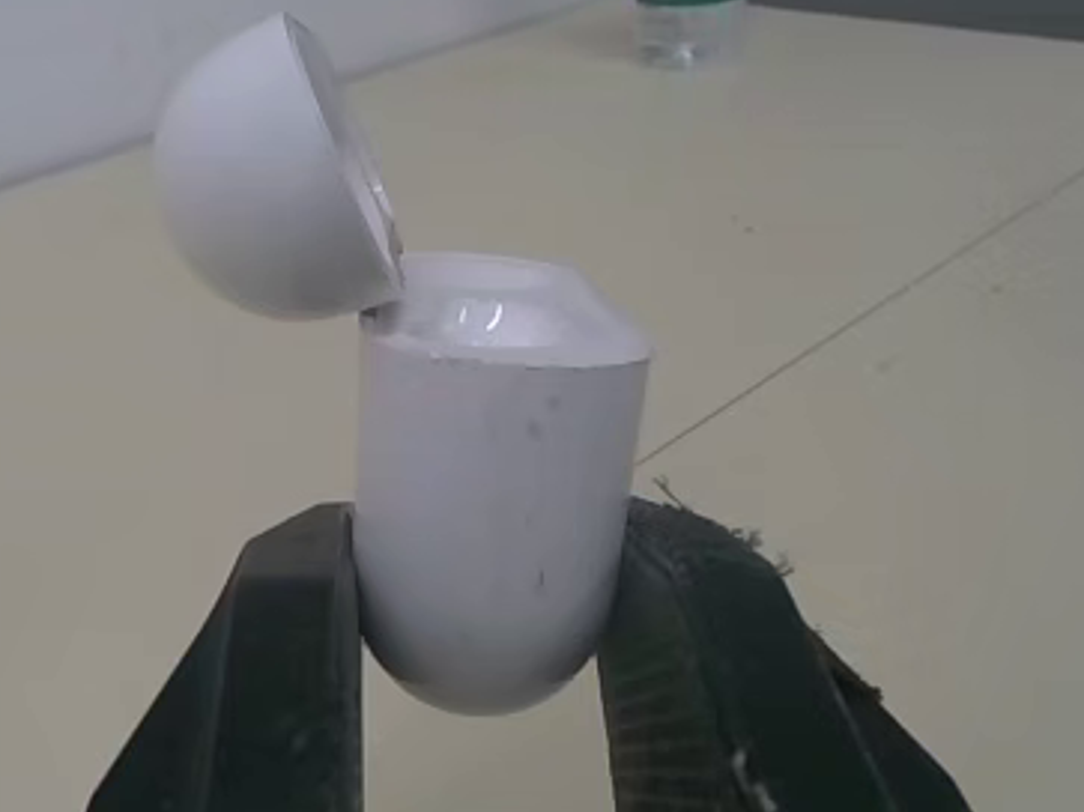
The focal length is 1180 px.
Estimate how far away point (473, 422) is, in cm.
7.8
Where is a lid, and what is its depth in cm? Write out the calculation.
Pixel: (279, 216)
Opposite edges: (211, 51), (319, 313)
Apparent span = sqrt((319 - 211)**2 + (313 - 51)**2) = 283 px
Real span ~ 1.9 cm
Depth = focal length * real span / apparent span = 1180 * 1.9 / 283 = 7.9 cm
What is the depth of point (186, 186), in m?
0.077
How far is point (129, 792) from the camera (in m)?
0.066
